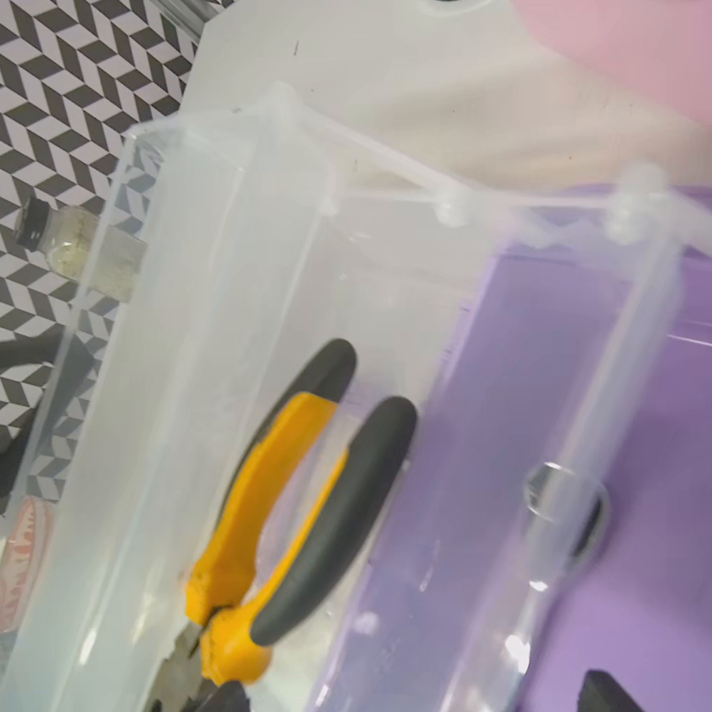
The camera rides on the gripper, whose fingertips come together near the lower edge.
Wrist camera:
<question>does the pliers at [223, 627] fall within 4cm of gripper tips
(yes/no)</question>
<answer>no</answer>
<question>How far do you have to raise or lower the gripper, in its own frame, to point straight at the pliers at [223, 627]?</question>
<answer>down 2.7cm</answer>
